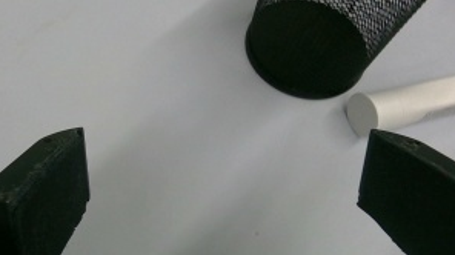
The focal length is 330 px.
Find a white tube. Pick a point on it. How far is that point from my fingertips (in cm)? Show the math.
Where the fingertips would meet: at (223, 145), depth ≈ 11.4 cm
White tube: at (388, 109), depth ≈ 18.9 cm
Forward = object depth - fingertip depth = 18.9 - 11.4 = 7.5 cm
Right of the fingertips ≈ 10.0 cm
Down from the fingertips ≈ -1.5 cm
Distance = √(forward² + right² + down²) = √(7.5² + 10.0² + (-1.5)²) = 12.6 cm
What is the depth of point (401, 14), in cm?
15.0
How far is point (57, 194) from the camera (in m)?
0.078
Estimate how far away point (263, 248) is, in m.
0.179
